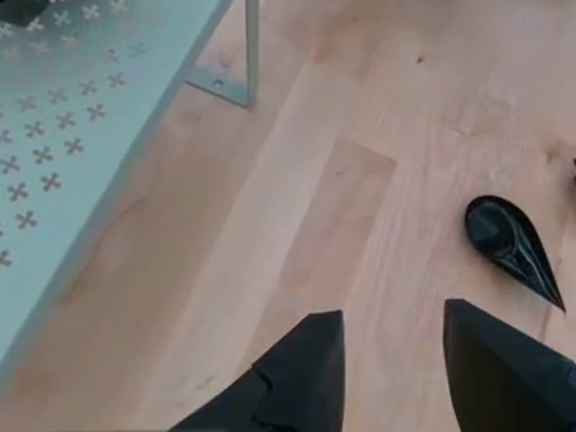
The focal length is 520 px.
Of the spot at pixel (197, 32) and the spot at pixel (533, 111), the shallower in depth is the spot at pixel (197, 32).
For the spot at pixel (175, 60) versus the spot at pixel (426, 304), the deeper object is the spot at pixel (426, 304).
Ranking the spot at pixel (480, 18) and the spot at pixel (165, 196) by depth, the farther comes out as the spot at pixel (480, 18).
